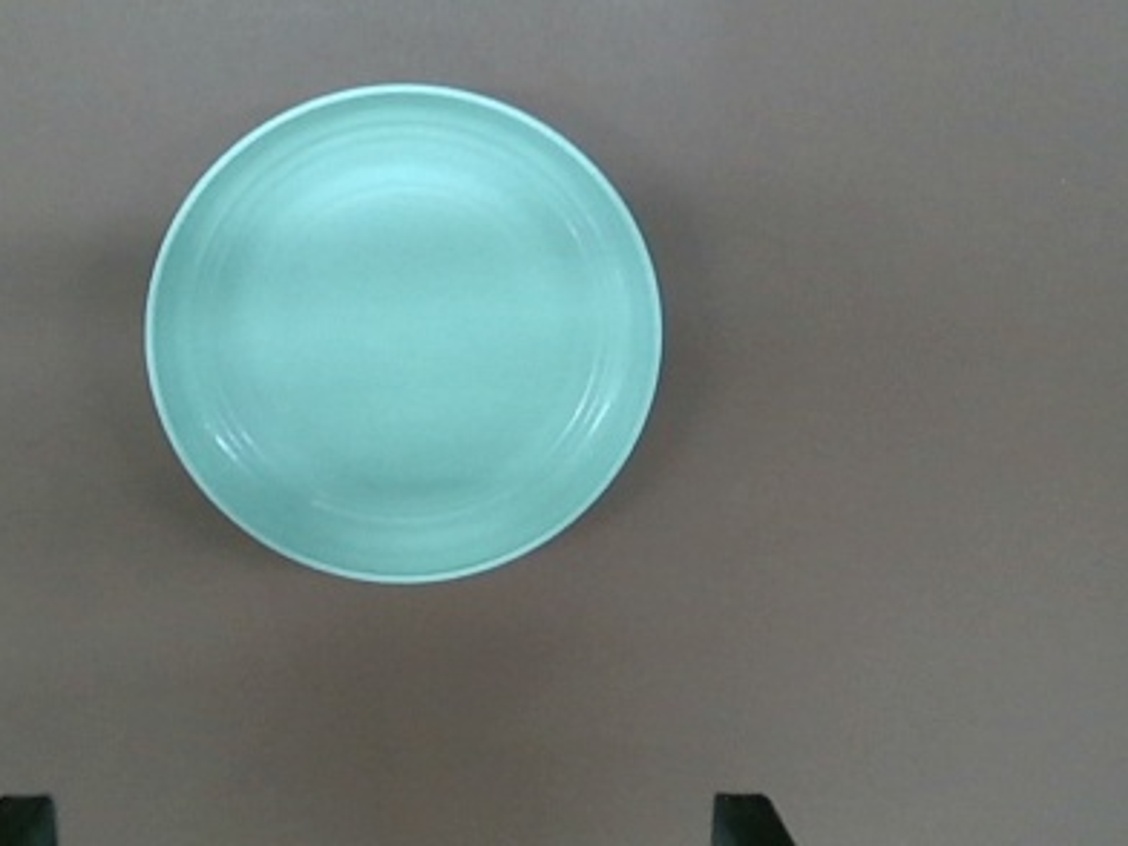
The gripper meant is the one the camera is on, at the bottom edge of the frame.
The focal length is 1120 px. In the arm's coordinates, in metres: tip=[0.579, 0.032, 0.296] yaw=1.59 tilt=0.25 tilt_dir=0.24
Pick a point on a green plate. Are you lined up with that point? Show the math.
Green plate: pixel (401, 329)
Going straight down, the gripper lands at: (388, 312)
Gap right in the image ≈ 0.005 m
Gap up in the image ≈ -0.007 m
Image right, in the arm's axes = (cos(yaw), sin(yaw)) = (cos(1.59), sin(1.59)) = (-0.019, 1.000)
Image up, in the arm's axes = (-sin(yaw), cos(yaw)) = (-1.000, -0.019)
Move = gap right · image right + gap up · image up = 0.005 · (-0.019, 1.000) + (-0.007) · (-1.000, -0.019) = (0.007, 0.005) m
Goal = tip + move = (0.579, 0.032) + (0.007, 0.005) = (0.586, 0.037) m
Distance to move = √(0.007² + 0.005²) = 0.009 m
Lined up (within 0.02 m)? 0.009 < 0.02, so yes
